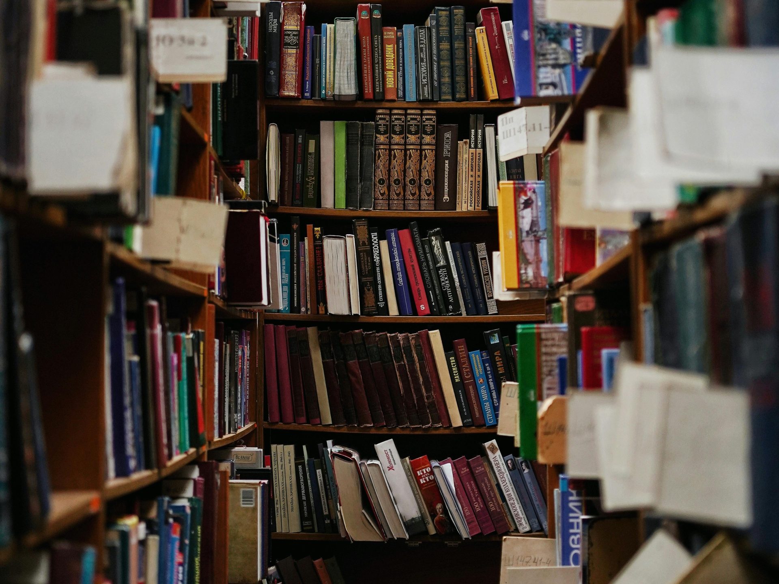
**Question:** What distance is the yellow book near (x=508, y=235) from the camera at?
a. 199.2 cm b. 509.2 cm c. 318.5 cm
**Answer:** a. 199.2 cm

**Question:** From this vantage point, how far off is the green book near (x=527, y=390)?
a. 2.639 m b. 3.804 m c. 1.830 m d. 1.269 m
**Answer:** c. 1.830 m

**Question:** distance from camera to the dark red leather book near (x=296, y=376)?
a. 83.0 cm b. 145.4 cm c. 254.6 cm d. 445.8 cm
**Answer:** c. 254.6 cm

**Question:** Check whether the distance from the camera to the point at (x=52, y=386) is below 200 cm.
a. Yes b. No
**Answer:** a. Yes

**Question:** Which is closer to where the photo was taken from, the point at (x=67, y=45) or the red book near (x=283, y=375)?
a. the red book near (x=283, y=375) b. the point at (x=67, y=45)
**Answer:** b. the point at (x=67, y=45)

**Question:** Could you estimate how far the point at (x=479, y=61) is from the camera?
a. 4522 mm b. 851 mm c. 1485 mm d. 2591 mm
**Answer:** d. 2591 mm

